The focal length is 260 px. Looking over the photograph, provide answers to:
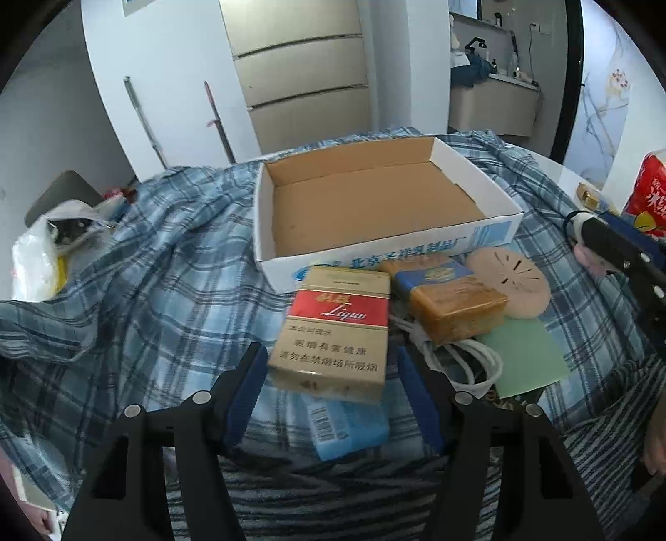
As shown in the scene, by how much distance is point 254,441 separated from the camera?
0.442 ft

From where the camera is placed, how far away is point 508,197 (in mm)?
198

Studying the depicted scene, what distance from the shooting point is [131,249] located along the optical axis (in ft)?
0.843

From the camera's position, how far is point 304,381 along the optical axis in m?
0.113

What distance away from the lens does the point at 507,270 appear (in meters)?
0.169

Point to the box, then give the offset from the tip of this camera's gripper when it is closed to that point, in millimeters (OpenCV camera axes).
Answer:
[375,253], offset (31, -55, 56)

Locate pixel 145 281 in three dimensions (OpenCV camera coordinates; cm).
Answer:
(-20.4, 0.1, 22.3)

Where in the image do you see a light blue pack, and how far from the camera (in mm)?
(348, 425), 119 mm

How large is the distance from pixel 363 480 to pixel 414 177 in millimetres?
318

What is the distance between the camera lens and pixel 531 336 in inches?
5.37

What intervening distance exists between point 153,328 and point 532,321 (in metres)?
0.330

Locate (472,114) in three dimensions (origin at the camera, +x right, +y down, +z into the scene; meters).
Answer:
(0.788, -0.939, 1.059)

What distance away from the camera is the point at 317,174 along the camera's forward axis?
1.022 ft

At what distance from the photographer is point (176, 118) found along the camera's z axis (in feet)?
3.587

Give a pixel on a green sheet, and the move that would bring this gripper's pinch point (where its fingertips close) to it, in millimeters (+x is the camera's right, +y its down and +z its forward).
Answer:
[527,358], offset (124, 15, -7)

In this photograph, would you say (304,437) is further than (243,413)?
Yes

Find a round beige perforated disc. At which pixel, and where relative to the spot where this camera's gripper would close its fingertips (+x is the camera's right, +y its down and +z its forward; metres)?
(508, 282), offset (0.128, -0.033, 0.025)

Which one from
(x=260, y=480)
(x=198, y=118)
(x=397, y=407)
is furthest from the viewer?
(x=198, y=118)

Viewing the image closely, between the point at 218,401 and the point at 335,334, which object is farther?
the point at 335,334

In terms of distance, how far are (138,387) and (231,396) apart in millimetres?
170

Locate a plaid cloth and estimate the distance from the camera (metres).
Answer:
(146, 291), 0.216 metres

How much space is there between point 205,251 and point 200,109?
4.721ft

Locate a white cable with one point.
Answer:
(470, 362)
